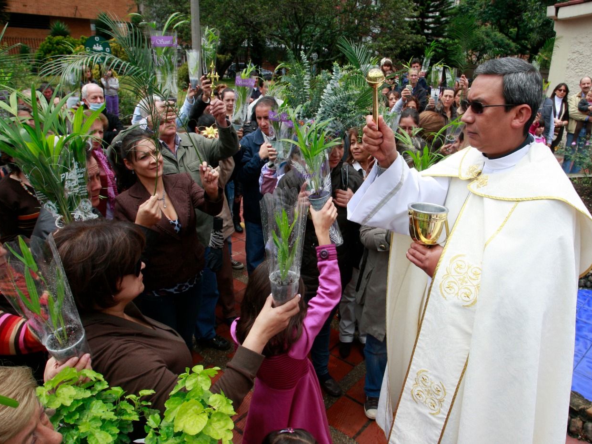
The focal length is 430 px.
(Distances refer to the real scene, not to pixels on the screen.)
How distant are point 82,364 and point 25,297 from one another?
0.93ft

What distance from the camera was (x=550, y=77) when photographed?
1096 cm

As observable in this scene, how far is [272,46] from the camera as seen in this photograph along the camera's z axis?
21557mm

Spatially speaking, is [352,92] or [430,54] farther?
[430,54]

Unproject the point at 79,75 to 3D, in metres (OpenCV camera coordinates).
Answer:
(-1.42, -0.97, 2.81)

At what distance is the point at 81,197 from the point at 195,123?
3.31m

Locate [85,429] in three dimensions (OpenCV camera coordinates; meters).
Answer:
(-0.54, 0.54, 1.11)

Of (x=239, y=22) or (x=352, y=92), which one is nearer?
(x=352, y=92)

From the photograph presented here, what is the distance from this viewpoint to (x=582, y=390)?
3353mm

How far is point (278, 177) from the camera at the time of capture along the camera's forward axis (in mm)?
3404

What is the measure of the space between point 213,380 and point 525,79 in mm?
2720

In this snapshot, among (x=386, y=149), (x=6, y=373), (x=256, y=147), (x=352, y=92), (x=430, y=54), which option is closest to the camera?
(x=6, y=373)

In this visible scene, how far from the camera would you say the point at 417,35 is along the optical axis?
21078 mm

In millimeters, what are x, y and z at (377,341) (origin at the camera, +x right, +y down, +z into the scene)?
(575, 842, 3011)

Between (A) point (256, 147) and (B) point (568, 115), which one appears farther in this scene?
(B) point (568, 115)

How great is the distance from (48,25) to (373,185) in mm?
35949

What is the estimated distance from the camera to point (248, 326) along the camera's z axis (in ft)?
6.30

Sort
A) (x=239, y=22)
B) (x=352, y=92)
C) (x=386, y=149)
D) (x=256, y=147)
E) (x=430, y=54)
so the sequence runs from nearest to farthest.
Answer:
(x=386, y=149)
(x=352, y=92)
(x=256, y=147)
(x=430, y=54)
(x=239, y=22)

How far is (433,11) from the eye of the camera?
25.0 meters

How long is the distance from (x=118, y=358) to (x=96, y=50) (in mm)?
3088

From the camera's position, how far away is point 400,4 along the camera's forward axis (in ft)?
64.7

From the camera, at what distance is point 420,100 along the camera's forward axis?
8740mm

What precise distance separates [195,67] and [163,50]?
1.26 m
